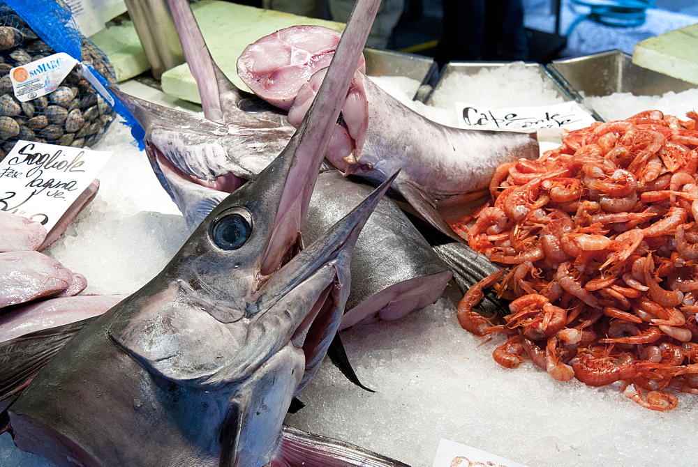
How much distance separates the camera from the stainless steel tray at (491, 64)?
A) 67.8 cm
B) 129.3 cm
B
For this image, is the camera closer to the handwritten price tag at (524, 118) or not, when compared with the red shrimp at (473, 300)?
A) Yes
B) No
B
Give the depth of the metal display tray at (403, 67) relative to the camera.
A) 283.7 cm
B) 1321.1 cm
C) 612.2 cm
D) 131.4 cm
D
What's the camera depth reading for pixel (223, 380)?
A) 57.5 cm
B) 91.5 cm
A
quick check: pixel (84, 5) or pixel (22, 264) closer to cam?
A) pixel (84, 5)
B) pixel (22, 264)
B
